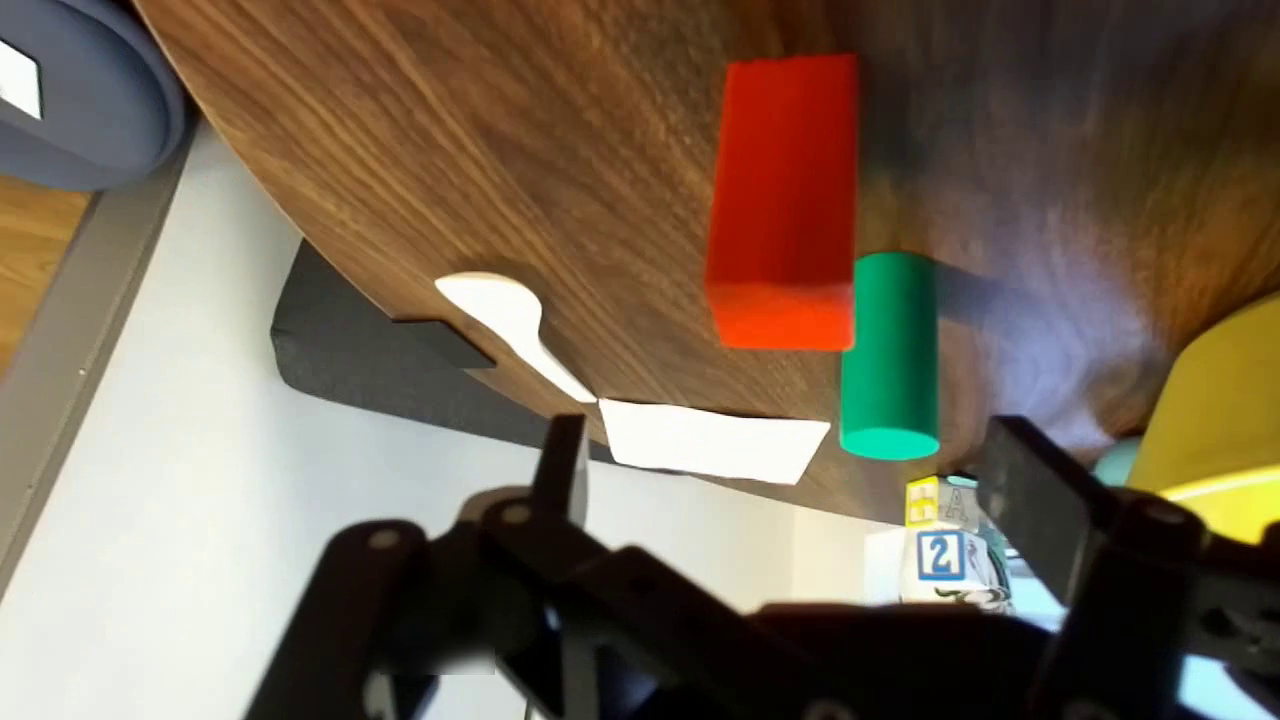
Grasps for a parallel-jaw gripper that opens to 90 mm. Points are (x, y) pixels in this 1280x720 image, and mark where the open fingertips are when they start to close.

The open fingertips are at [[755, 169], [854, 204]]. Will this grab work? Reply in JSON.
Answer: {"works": false, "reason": "too_narrow"}

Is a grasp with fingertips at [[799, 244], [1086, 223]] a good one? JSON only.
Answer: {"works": false, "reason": "finger_hits_object"}

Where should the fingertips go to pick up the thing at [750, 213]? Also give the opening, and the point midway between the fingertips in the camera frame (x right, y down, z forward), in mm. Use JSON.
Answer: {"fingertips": [[675, 209], [910, 195]], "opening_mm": 53, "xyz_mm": [32, -37, 168]}

